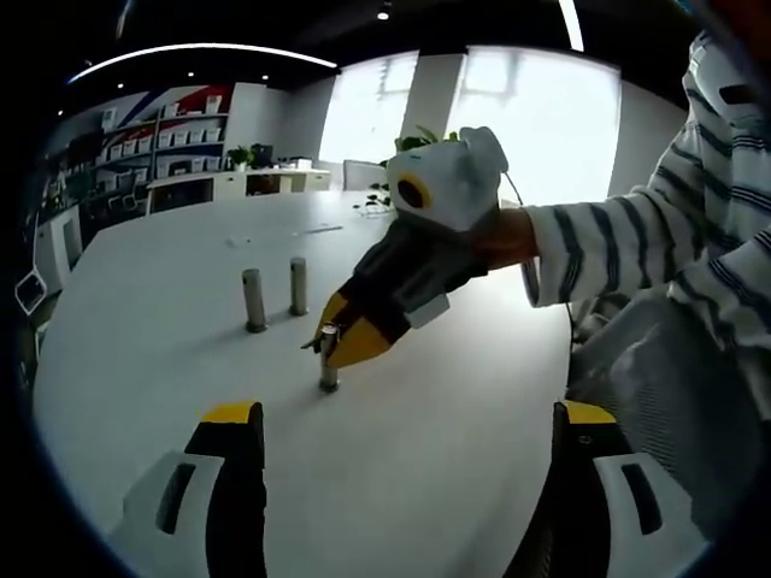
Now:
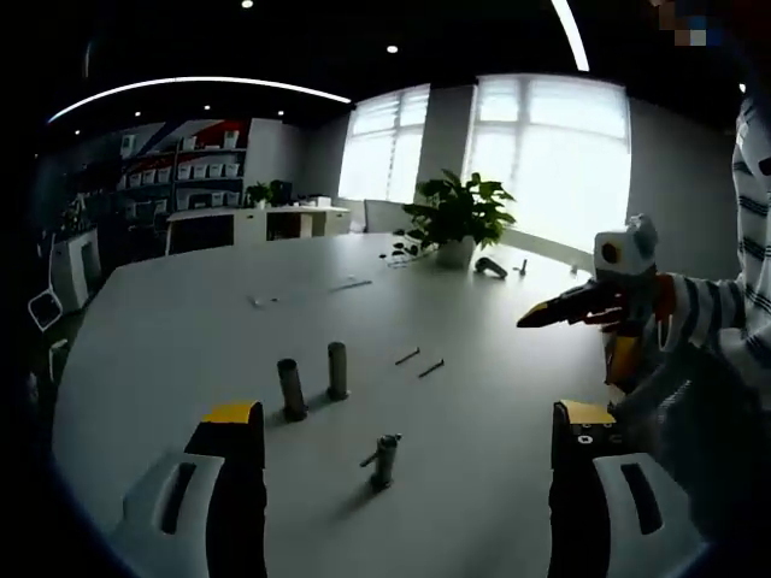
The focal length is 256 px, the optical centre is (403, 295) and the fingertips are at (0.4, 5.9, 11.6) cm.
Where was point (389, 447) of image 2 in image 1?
[331, 333]
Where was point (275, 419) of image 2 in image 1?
[237, 331]
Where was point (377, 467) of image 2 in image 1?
[323, 364]
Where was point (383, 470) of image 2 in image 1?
[329, 368]
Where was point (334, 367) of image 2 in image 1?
[296, 280]
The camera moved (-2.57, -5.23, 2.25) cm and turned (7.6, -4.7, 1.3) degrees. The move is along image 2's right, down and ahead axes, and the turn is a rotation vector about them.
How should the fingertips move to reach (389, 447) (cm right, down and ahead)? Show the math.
Same point in image 1: (331, 333)
Lens distortion: too large to triangulate
Depth by eye ≈ 14.8 cm
Right of the camera ≈ -0.9 cm
Down from the camera ≈ 10.1 cm
From the fingertips = (right, down, depth) − fingertips = (-0.9, 10.1, 14.8) − (0.4, 5.9, 11.6) = (-1.3, 4.2, 3.2) cm
Between the fingers? no
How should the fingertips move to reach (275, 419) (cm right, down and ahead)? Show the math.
Same point in image 1: (237, 331)
Lens distortion: too large to triangulate
Depth by eye ≈ 21.4 cm
Right of the camera ≈ -13.0 cm
Down from the camera ≈ 12.6 cm
From the fingertips = (right, down, depth) − fingertips = (-13.0, 12.6, 21.4) − (0.4, 5.9, 11.6) = (-13.4, 6.7, 9.8) cm
Between the fingers? no
